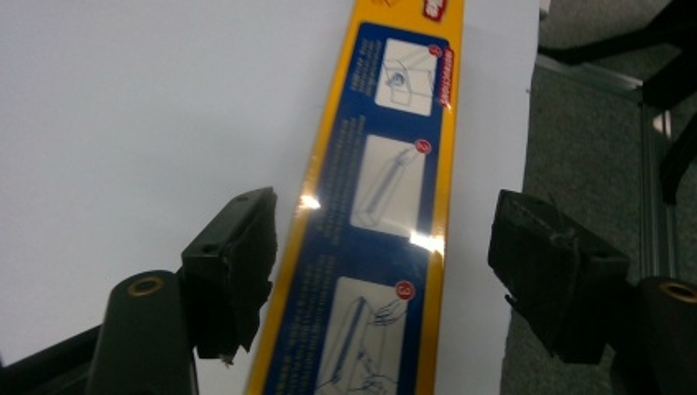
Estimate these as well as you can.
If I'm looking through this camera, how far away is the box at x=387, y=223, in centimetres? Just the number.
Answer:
13.1
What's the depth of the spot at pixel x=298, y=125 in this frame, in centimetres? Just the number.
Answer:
19.8
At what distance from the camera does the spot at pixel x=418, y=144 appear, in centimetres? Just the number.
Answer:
14.7
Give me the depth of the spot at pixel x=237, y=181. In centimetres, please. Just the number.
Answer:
18.1
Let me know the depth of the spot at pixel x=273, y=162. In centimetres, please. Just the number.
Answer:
18.7
